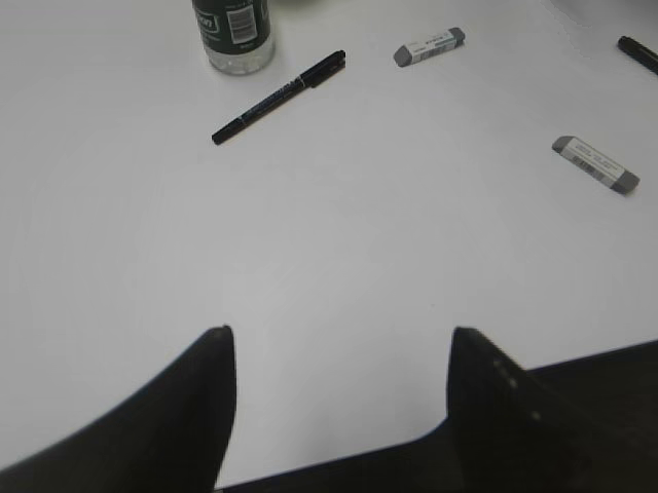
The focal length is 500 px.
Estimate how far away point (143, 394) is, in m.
0.09
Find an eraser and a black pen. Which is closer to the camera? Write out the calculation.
Eraser: pixel (594, 163), depth ~ 39.2 cm
Black pen: pixel (332, 64), depth ~ 44.1 cm
Compare the depths: 39.2 < 44.1
Closer to the camera: eraser
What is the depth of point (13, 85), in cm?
44.1
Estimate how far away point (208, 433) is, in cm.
9.9
